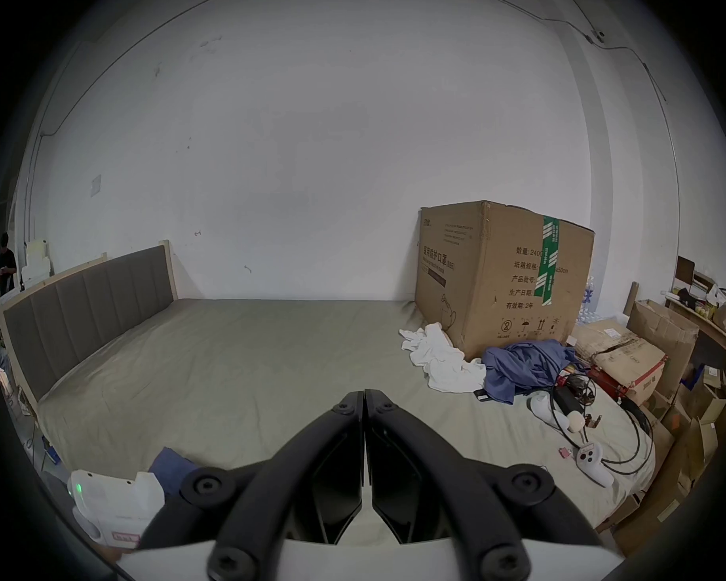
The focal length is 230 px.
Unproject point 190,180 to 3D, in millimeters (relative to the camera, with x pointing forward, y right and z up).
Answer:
(968, -1019, 653)

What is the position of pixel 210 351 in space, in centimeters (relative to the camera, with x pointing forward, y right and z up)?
(65.3, -53.3, -20.9)

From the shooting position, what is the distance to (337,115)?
0.92m

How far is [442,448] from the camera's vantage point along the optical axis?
0.06m

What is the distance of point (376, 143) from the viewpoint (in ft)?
3.19

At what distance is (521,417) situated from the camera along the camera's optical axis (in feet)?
1.32

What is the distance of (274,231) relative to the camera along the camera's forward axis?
1.09 meters

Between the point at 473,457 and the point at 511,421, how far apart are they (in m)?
0.15

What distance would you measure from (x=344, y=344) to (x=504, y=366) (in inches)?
20.24

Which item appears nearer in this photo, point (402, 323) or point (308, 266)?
point (402, 323)

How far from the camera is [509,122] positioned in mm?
897

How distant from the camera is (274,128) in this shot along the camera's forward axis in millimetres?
922

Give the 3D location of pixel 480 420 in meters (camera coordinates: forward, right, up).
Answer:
(0.420, 0.273, -0.303)

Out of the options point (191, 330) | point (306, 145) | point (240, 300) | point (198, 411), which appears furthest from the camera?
point (240, 300)

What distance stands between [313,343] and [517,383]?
66.6 centimetres

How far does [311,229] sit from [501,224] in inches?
34.23

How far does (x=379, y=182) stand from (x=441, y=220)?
1.370 feet

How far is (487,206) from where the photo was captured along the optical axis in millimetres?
496

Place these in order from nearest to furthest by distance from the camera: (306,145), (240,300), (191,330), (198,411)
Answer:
(198,411)
(191,330)
(306,145)
(240,300)

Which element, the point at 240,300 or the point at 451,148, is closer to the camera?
the point at 451,148

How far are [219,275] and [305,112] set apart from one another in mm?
1016

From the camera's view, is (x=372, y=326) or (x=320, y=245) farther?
(x=320, y=245)

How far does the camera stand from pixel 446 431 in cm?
40.2
